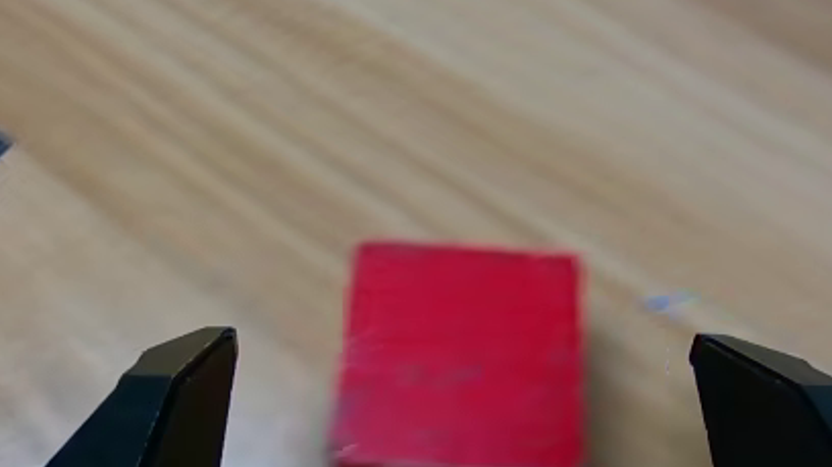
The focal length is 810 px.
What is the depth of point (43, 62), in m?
0.20
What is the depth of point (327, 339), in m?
0.17
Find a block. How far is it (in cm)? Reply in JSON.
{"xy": [465, 372], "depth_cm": 12.8}
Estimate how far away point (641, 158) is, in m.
0.18
